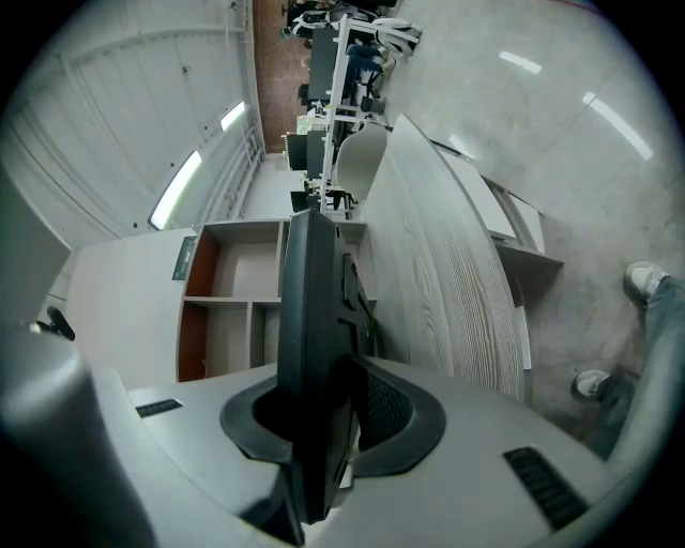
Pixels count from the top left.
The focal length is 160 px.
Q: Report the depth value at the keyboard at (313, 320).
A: 74 mm
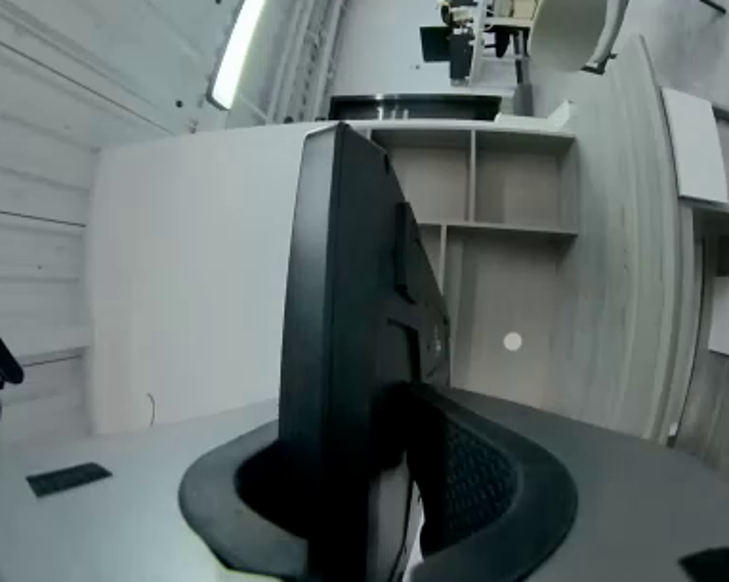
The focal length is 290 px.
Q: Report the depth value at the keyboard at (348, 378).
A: 79 mm
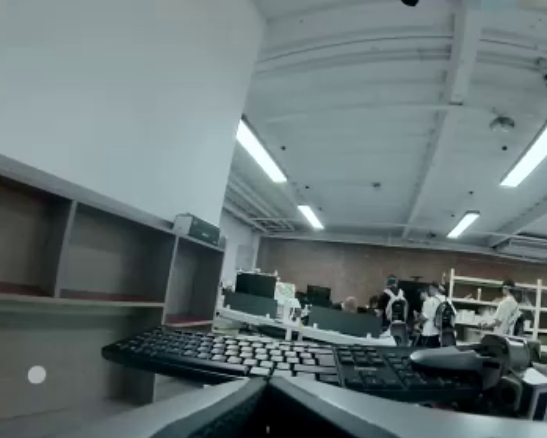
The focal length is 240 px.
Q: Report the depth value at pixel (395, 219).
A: 3961 mm
